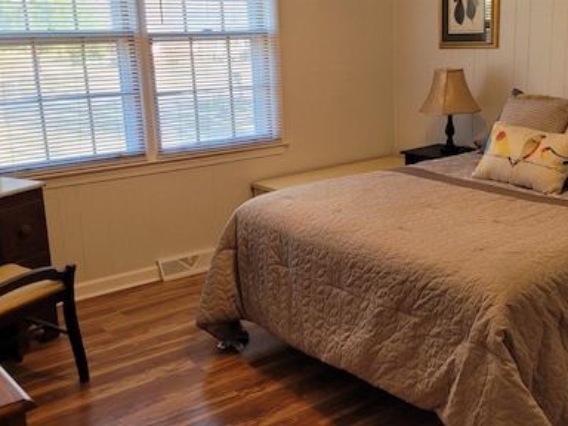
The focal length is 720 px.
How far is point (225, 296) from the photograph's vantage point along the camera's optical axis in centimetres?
293

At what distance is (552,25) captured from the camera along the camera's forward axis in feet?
12.0

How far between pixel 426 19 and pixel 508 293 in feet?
9.48

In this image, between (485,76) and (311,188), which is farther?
(485,76)

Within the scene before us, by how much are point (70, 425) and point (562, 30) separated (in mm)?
2934

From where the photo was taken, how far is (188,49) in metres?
3.93

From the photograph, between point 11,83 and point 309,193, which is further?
point 11,83

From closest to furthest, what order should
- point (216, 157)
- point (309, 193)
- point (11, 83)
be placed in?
point (309, 193), point (11, 83), point (216, 157)

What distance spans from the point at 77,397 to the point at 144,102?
1.65 meters

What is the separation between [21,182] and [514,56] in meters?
2.60

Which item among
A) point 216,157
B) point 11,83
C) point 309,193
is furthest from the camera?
point 216,157

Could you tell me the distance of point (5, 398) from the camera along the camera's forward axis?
3.81 ft

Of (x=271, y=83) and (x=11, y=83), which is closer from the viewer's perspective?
(x=11, y=83)

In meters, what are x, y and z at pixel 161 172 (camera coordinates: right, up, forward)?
(-0.65, 0.22, 3.96)

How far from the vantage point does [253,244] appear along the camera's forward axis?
112 inches

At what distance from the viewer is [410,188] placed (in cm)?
299

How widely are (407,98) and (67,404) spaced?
116 inches

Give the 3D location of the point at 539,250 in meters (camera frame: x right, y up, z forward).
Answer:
(0.76, -0.11, 2.07)

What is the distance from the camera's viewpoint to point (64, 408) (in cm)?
266

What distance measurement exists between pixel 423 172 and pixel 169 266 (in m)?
1.55

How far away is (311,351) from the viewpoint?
260 centimetres

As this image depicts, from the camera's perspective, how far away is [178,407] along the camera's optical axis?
103 inches

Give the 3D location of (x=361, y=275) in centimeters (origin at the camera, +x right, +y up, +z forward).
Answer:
(25, -20, 230)
